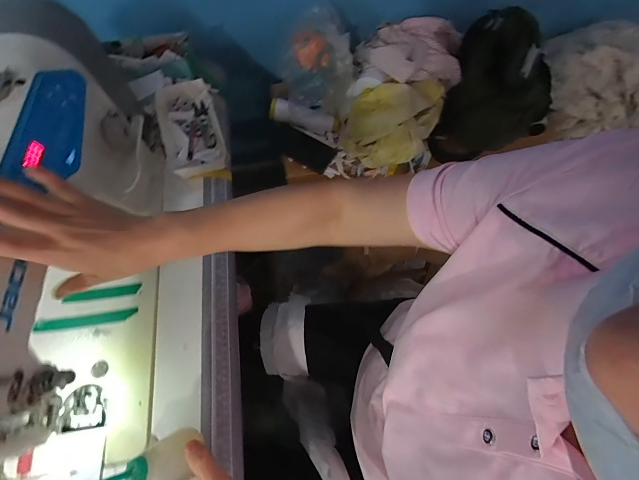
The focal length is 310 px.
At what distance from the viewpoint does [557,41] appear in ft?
2.740

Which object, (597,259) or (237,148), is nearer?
(597,259)

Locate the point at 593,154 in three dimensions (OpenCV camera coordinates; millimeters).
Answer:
(183, -57, 205)

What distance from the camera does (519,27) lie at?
68.3 centimetres

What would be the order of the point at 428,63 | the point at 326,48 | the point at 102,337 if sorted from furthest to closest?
1. the point at 428,63
2. the point at 326,48
3. the point at 102,337

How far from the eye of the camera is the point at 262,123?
3.139ft

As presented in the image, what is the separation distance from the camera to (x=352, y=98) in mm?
736

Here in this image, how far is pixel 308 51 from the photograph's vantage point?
0.620 metres

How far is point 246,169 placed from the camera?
3.550ft

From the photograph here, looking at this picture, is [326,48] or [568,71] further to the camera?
[568,71]

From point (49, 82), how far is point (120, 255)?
22.1 cm

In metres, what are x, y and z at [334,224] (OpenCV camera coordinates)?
(0.018, -0.018, 0.363)

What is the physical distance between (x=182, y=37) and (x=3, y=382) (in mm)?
614

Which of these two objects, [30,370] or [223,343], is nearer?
[30,370]

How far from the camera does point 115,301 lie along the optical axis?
0.453 metres

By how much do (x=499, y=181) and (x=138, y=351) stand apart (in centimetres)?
48.4

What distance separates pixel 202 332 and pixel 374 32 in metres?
0.750

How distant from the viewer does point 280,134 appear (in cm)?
98.9

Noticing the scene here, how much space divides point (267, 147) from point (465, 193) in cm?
86.2

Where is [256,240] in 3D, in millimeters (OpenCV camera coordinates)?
(-75, 0, 363)

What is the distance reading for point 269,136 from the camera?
3.265 feet

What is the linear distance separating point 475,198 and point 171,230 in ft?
0.964

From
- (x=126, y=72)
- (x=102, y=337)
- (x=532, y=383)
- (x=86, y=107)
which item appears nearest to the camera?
(x=532, y=383)
